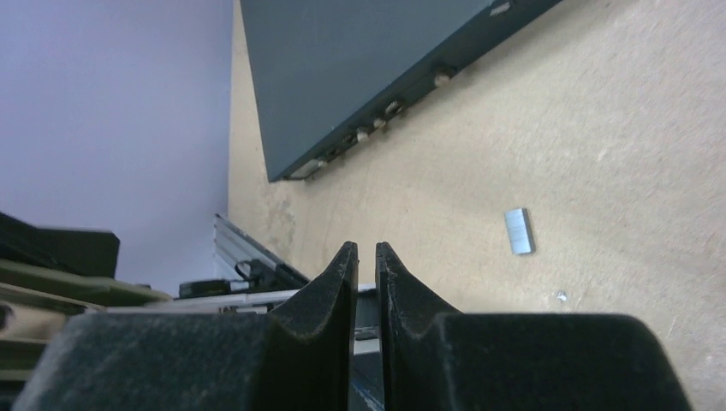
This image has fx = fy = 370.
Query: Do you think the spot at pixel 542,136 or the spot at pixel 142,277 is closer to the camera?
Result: spot at pixel 542,136
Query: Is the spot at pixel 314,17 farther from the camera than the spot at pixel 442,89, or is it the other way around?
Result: spot at pixel 314,17
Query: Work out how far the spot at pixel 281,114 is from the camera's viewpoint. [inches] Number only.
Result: 15.1
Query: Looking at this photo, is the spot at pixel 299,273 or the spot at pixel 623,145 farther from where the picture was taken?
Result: spot at pixel 299,273
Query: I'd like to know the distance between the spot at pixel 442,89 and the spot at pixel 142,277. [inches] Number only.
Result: 24.1
